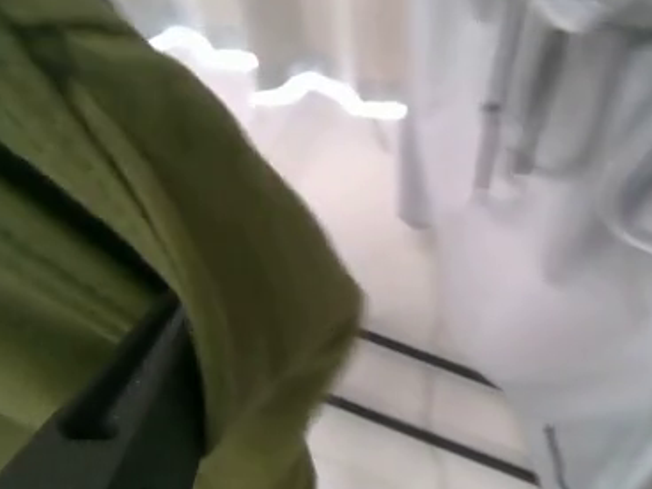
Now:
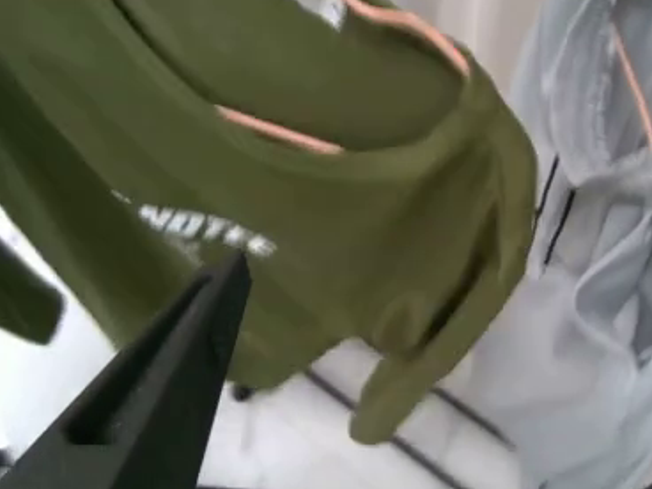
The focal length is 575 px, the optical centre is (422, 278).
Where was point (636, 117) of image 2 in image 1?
out of view
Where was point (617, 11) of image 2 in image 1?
out of view
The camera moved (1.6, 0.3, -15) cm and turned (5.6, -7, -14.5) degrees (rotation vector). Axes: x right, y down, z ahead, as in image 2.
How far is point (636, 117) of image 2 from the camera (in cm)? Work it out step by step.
In image 1: out of view, so can't triangulate
Estimated depth ~ 44.6 cm
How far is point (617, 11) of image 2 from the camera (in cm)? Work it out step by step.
In image 1: out of view, so can't triangulate
Estimated depth ~ 44.6 cm
